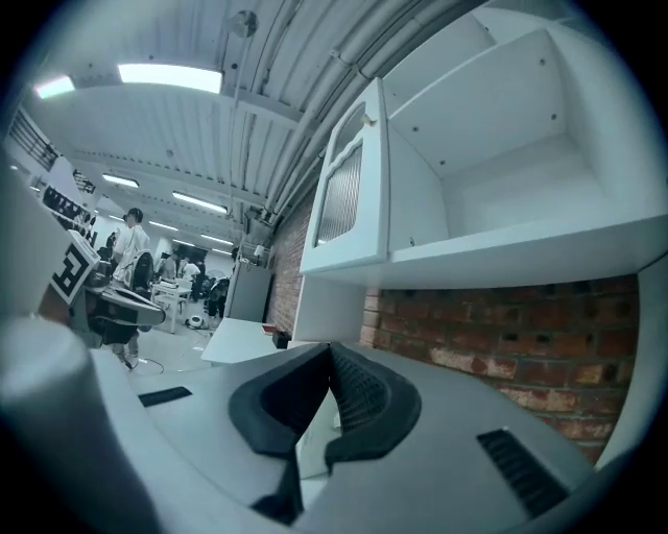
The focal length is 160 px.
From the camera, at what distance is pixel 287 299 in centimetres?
155.7

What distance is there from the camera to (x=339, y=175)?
1.290 ft

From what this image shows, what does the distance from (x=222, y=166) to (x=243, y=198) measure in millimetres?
725

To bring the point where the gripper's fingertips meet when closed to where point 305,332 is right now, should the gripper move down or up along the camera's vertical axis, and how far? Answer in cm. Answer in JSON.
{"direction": "down", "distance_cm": 14.0}

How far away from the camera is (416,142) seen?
0.969ft

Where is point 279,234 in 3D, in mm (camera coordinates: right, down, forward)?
(-1092, -597, 3164)

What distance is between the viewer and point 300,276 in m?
1.378

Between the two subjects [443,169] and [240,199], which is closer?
[443,169]

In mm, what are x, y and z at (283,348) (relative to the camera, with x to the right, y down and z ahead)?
(-385, 684, 1139)

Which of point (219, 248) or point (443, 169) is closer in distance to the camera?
point (443, 169)

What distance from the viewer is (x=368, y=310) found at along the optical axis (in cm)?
60.1

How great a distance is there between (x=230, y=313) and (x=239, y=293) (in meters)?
0.314

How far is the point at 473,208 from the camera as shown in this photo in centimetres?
29.6

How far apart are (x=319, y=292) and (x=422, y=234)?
0.311m

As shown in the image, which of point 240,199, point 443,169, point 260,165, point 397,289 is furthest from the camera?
point 240,199

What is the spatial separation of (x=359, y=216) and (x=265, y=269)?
233.8 cm

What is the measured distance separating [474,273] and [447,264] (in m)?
0.073

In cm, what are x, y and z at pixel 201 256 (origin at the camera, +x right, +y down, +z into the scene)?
(-410.0, -21.6, 418.1)

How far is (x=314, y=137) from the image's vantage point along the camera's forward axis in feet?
3.898

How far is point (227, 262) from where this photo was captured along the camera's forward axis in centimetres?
459.0

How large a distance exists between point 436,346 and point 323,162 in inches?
70.47

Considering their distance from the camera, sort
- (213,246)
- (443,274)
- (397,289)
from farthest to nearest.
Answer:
(213,246)
(397,289)
(443,274)

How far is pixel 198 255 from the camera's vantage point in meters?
4.137

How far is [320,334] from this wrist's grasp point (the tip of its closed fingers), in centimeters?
36.8

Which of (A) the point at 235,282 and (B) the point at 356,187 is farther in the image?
(A) the point at 235,282

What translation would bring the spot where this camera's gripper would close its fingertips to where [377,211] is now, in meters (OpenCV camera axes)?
(0.070, -0.125, 0.102)

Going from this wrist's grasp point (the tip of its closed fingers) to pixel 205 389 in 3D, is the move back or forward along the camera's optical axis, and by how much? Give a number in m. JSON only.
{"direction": "back", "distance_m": 0.065}
